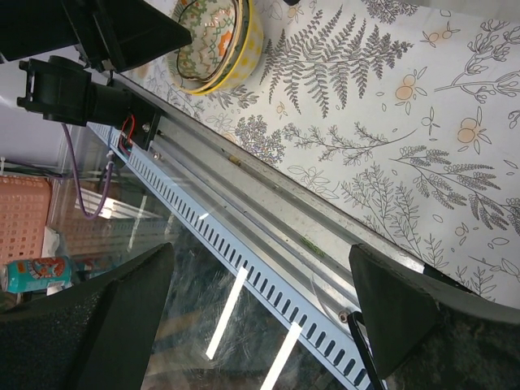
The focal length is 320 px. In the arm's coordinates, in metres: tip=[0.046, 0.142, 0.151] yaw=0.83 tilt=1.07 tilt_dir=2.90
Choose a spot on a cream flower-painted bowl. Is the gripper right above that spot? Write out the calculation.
Cream flower-painted bowl: at (210, 20)
Where the gripper would land: (382, 222)
Error right in the image ≈ -0.160 m
Error up in the image ≈ 0.207 m
Image right, in the arm's axes = (cos(yaw), sin(yaw)) = (cos(0.83), sin(0.83)) = (0.675, 0.738)
Image up, in the arm's axes = (-sin(yaw), cos(yaw)) = (-0.738, 0.675)
Move = error right · image right + error up · image up = -0.160 · (0.675, 0.738) + 0.207 · (-0.738, 0.675) = (-0.261, 0.022) m
New position = tip + move = (0.046, 0.142) + (-0.261, 0.022) = (-0.215, 0.164) m
Length of the move = √((-0.261)² + 0.022²) = 0.262 m
Lined up (within 0.02 m)? 0.262 ≥ 0.02, so no
